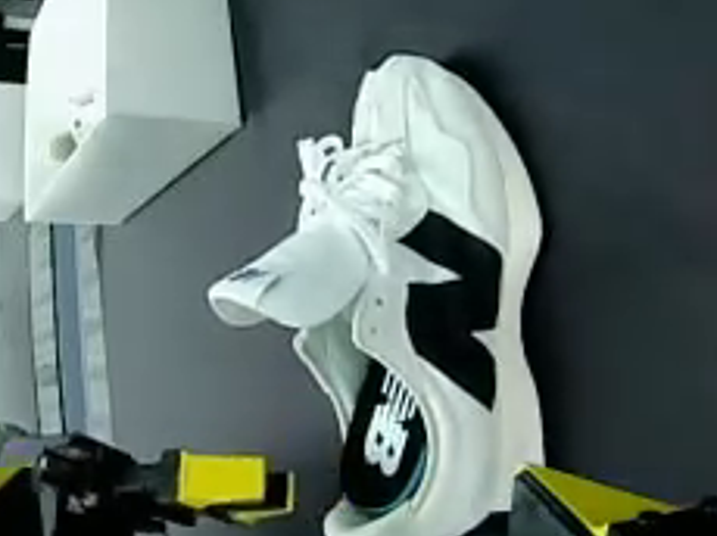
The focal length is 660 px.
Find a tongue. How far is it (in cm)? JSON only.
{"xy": [310, 272], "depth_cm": 31.7}
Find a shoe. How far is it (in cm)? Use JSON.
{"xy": [400, 278], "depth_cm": 32.8}
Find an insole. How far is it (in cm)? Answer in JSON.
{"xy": [388, 450], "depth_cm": 33.1}
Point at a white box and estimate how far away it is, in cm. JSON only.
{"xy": [129, 95], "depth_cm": 57.1}
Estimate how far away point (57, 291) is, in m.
1.32
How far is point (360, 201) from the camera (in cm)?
35.1
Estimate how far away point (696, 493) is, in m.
0.26
